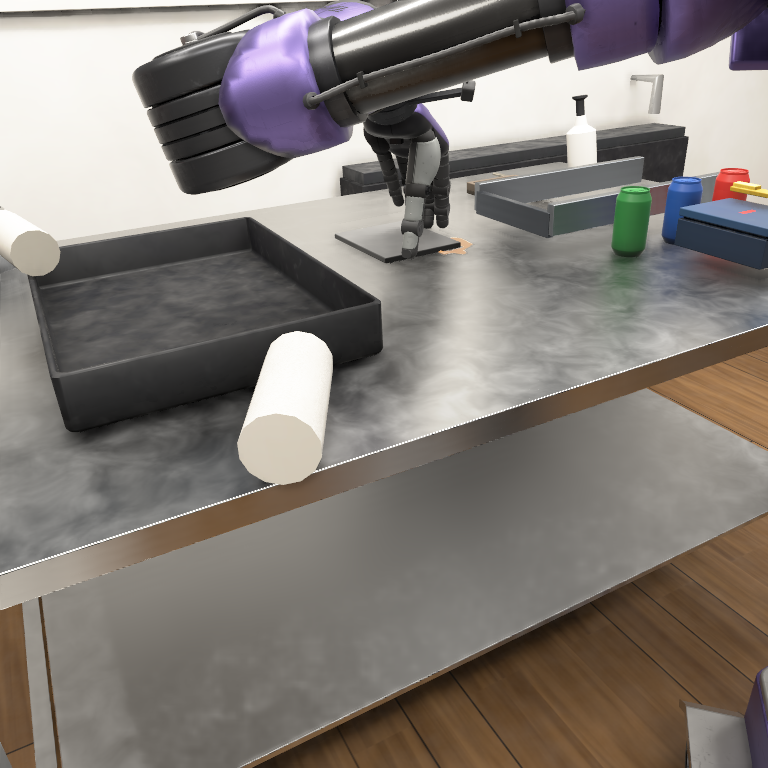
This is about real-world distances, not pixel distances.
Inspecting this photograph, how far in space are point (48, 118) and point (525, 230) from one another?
3.494ft

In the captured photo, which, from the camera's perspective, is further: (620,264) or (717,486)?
(717,486)

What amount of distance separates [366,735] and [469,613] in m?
0.420

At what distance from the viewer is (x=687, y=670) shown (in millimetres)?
1444

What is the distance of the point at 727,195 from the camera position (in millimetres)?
1239

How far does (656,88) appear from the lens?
6.984 feet

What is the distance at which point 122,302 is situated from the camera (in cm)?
106.3

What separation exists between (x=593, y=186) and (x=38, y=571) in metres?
1.320

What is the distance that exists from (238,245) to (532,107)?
123.3 centimetres

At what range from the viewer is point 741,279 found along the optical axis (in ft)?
3.484

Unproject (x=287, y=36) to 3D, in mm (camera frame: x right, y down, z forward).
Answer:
(-75, -271, 541)

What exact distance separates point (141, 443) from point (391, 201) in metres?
1.059

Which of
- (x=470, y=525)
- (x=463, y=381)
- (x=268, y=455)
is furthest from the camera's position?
(x=470, y=525)

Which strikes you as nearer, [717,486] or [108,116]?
[717,486]

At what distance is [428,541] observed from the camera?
4.189 ft

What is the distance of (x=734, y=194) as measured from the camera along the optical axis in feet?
4.050

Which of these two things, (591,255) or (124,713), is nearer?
(124,713)

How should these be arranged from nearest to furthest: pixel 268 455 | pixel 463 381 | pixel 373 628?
pixel 268 455 → pixel 463 381 → pixel 373 628

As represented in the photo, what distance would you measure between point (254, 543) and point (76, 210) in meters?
0.905

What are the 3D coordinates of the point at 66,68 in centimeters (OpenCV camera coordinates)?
(-68.4, -68.0, 149.5)

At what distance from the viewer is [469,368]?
2.731ft

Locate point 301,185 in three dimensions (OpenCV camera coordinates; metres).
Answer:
(-0.219, -0.527, 1.845)

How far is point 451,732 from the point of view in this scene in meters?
1.342
